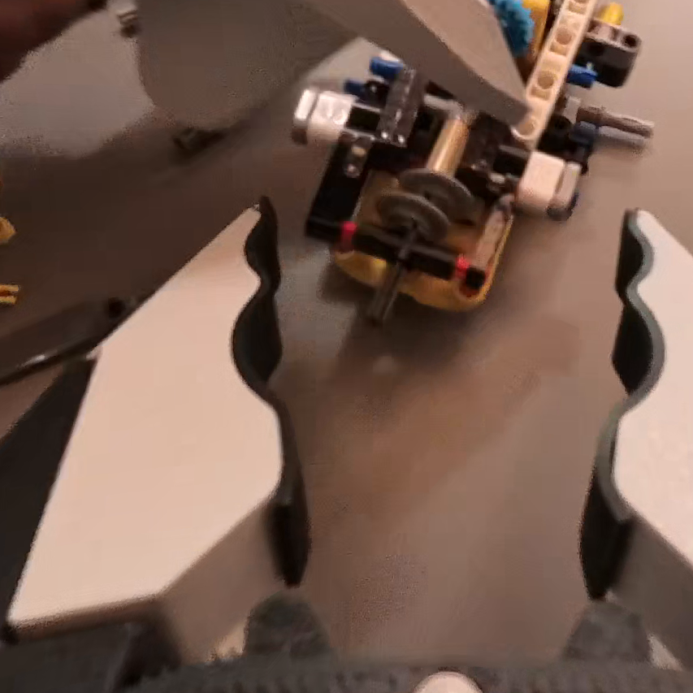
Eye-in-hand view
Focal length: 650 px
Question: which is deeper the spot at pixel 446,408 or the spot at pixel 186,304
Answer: The spot at pixel 446,408 is the farther one.

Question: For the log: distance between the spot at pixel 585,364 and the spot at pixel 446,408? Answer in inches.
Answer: Best guess: 1.6in.

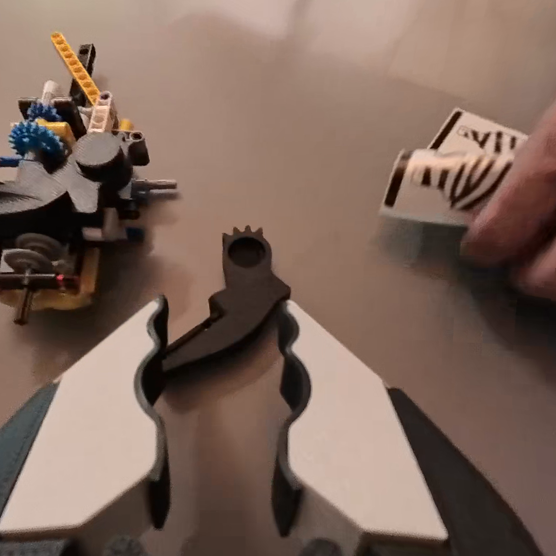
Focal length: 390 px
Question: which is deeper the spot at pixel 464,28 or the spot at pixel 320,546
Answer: The spot at pixel 464,28 is the farther one.

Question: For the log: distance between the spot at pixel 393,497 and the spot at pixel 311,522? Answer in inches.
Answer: Best guess: 0.6in.

